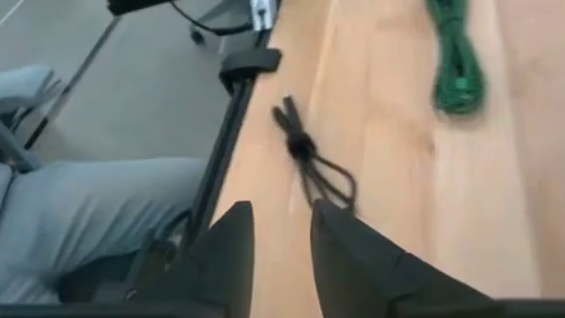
Q: Give the depth of the surface at x=294, y=66 relative to the camera.
[a] 1.127 meters [b] 0.648 meters [c] 0.372 meters
A: [c] 0.372 meters
Q: Give me the direct distance from the surface at x=272, y=98 to the surface at x=182, y=86.
[a] 1.540 meters [b] 2.889 meters [c] 5.419 meters [d] 10.165 meters
A: [a] 1.540 meters
Q: Measure how far the surface at x=351, y=13 and the surface at x=27, y=300 are from each other.
[a] 0.857 meters [b] 0.574 meters
A: [b] 0.574 meters
Q: How far from the camera would you say the surface at x=41, y=298 is?
[a] 1.055 meters [b] 0.583 meters
A: [b] 0.583 meters
Q: The surface at x=272, y=98 and the surface at x=27, y=300: which one is nearer to the camera?
[a] the surface at x=272, y=98 [b] the surface at x=27, y=300
A: [a] the surface at x=272, y=98
Q: I want to know how far the surface at x=41, y=298 is from the surface at x=204, y=204.
[a] 0.792 meters [b] 0.240 meters [c] 0.436 meters [d] 1.438 meters
A: [c] 0.436 meters
Q: How far is the surface at x=351, y=13 from me, looking through this camera?
[a] 0.207 meters [b] 0.390 meters [c] 0.736 meters [d] 1.389 meters
A: [b] 0.390 meters
Q: Which is closest to the camera between the surface at x=182, y=86 and the surface at x=204, y=204?
[a] the surface at x=204, y=204 [b] the surface at x=182, y=86
A: [a] the surface at x=204, y=204
